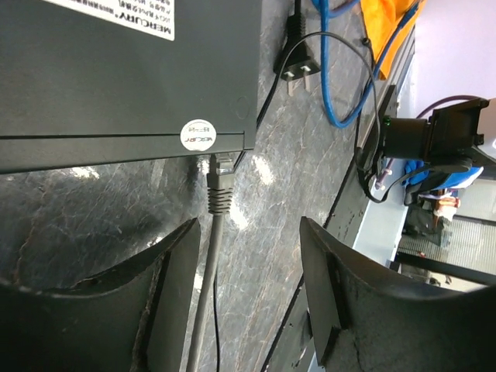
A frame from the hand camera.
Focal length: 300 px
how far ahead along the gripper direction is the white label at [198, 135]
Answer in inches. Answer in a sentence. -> Depth-wise, along the approach, the white label at [198, 135] lies in front of the fingers by 0.6 inches.
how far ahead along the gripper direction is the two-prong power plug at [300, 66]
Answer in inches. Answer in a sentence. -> Depth-wise, along the approach, the two-prong power plug at [300, 66] lies in front of the fingers by 4.3 inches.
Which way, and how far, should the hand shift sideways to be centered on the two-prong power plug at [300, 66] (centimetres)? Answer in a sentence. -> To be in line with the two-prong power plug at [300, 66], the fingertips should slide 3.4 centimetres right.
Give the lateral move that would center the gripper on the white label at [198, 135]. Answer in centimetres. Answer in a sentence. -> Compared with the fingertips, the white label at [198, 135] sits off to the side by 2.0 centimetres left.
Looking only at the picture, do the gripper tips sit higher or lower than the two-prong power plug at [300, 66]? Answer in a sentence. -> In the picture, the gripper tips appear lower than the two-prong power plug at [300, 66].
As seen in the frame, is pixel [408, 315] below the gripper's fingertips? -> Yes.
